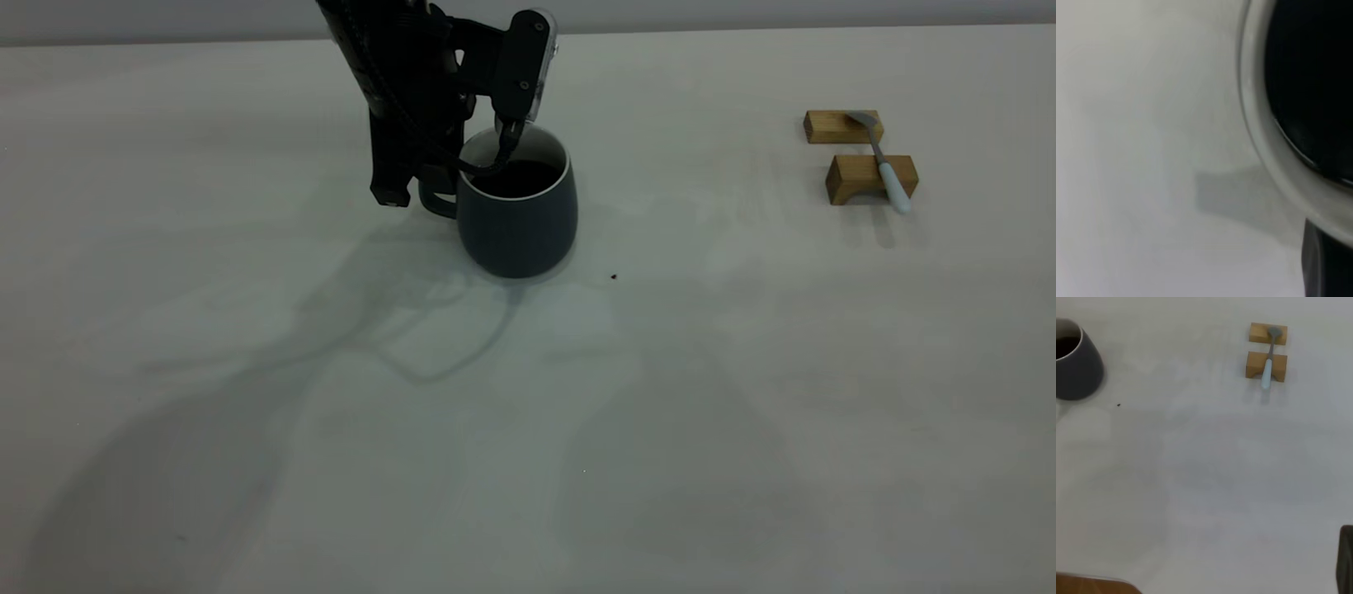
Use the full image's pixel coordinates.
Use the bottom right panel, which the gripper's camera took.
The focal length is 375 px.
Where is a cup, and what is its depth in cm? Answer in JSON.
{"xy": [1071, 365], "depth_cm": 49.2}
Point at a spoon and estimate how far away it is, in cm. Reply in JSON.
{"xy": [1266, 368], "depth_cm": 55.1}
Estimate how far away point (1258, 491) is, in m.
0.497
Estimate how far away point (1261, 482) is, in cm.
50.3
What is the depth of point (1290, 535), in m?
0.470
